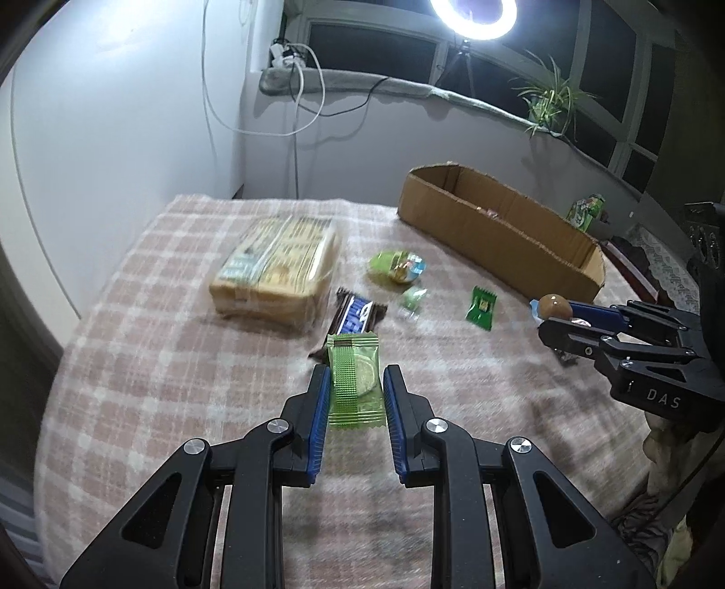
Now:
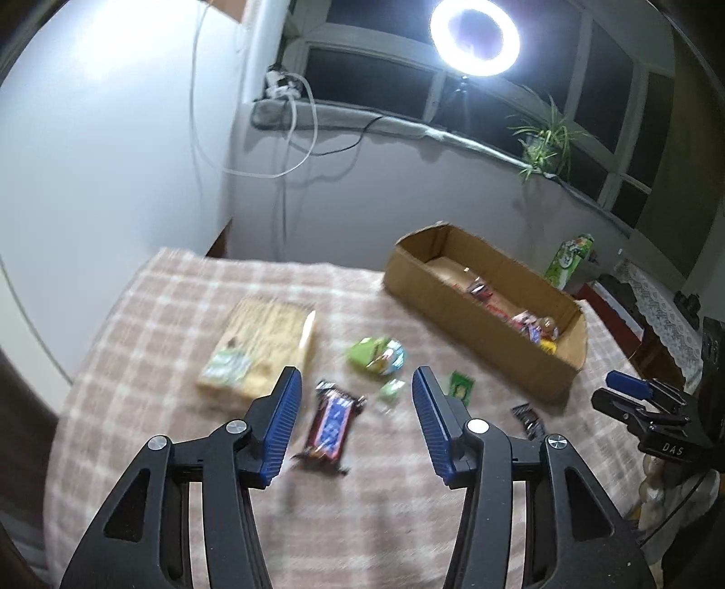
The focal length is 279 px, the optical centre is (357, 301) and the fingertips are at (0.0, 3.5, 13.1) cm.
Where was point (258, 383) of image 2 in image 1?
[275, 280]
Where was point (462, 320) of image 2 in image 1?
[480, 238]
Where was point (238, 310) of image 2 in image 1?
[255, 226]
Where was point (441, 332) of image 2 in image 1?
[458, 256]
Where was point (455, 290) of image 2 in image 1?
[472, 208]
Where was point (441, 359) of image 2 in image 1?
[461, 277]
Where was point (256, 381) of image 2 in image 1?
[273, 279]
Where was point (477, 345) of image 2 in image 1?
[495, 266]
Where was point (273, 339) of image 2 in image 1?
[292, 241]
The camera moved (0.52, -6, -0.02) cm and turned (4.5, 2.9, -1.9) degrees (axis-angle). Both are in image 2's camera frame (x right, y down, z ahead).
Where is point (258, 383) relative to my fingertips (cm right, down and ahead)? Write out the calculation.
Same point in image 1: (275, 280)
Lens distortion: too large to triangulate
Depth by eye ≈ 18.1 cm
Right of the camera ≈ -7.0 cm
Down from the camera ≈ 5.8 cm
From the fingertips = (right, down, depth) - fingertips = (-7.0, 5.8, 18.1) - (0.0, 3.5, 13.1) = (-7.0, 2.3, 5.0) cm
If I closed now, would that point be between the fingertips? no
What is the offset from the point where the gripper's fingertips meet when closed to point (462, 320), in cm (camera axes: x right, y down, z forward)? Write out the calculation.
Same point in image 1: (480, 238)
Lens distortion: too large to triangulate
Depth by eye ≈ 27.8 cm
Right of the camera ≈ 11.1 cm
Down from the camera ≈ 1.9 cm
From the fingertips = (right, down, depth) - fingertips = (11.1, 1.9, 27.8) - (0.0, 3.5, 13.1) = (11.1, -1.6, 14.7) cm
If I closed now, would that point be between the fingertips? no
